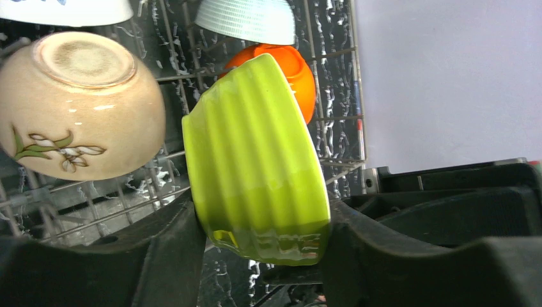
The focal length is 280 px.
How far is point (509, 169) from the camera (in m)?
0.119
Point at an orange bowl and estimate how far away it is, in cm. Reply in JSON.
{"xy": [287, 55], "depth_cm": 28.7}
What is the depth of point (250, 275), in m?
0.473
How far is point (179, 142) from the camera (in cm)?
36.8
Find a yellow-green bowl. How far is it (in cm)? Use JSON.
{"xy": [256, 177], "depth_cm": 10.1}
